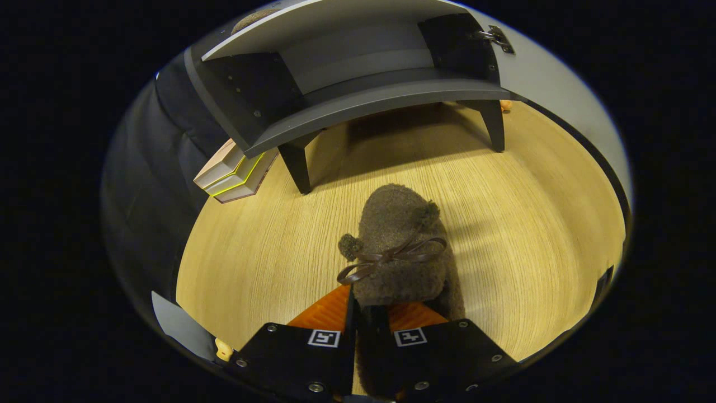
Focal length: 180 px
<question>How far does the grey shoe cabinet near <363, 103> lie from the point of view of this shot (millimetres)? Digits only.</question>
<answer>151</answer>
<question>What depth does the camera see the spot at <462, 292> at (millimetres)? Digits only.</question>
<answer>126</answer>
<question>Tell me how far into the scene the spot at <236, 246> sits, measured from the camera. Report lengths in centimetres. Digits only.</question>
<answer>26.2</answer>
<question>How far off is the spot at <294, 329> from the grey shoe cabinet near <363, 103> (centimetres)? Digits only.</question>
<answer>20.5</answer>
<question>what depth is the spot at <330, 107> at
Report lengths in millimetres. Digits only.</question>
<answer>173</answer>
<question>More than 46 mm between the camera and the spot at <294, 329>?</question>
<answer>yes</answer>
